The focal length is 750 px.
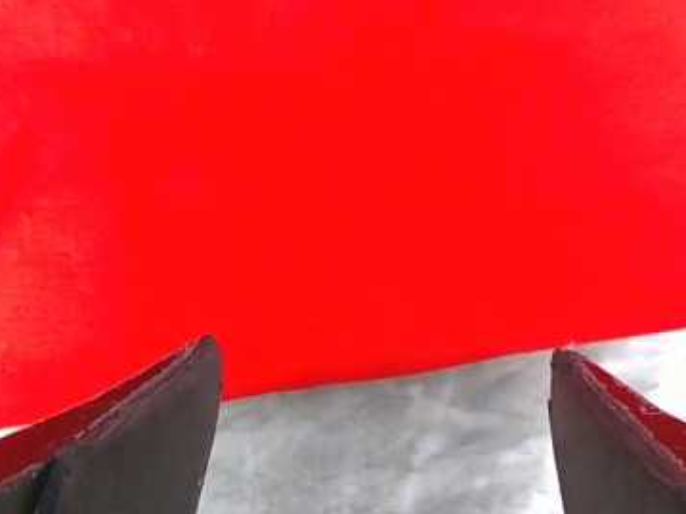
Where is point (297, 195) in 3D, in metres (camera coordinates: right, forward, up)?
(-0.012, 0.206, 0.017)

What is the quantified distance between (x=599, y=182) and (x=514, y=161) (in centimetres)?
3.0

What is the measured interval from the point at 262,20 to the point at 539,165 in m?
0.09

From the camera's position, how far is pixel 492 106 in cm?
21.9

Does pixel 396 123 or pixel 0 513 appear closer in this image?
pixel 0 513

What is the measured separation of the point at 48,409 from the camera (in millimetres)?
193

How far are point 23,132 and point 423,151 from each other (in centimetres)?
10.3

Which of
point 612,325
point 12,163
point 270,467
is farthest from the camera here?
point 612,325

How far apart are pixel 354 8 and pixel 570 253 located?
97 millimetres

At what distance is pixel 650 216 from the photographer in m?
0.23

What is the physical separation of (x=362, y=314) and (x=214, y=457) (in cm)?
5.6

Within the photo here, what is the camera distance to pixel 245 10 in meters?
0.20

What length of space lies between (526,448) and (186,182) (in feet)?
0.43

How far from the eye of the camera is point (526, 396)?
0.753 feet

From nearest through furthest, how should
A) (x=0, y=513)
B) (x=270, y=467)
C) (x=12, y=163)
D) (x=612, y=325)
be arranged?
(x=0, y=513) → (x=12, y=163) → (x=270, y=467) → (x=612, y=325)

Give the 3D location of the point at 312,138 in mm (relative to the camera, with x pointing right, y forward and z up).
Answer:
(-8, 206, 32)

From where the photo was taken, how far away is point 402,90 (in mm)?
212

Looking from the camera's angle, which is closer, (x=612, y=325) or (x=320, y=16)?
(x=320, y=16)

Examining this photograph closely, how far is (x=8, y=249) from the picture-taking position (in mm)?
189

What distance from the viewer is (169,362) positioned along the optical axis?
13.4cm

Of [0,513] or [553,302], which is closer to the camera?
[0,513]

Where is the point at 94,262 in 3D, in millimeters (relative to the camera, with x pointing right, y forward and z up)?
(-62, 194, -2)

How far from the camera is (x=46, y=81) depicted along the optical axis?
190mm
